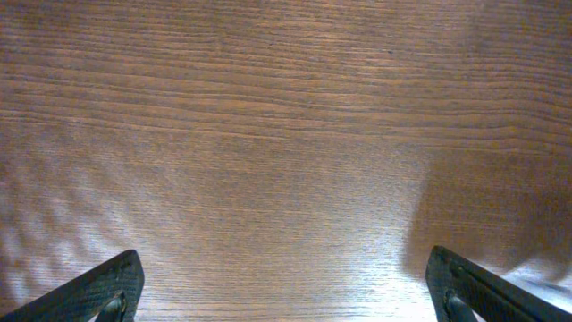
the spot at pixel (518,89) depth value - 18.4 cm
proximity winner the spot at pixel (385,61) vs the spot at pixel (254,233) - the spot at pixel (385,61)
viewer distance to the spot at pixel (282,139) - 19.5 cm
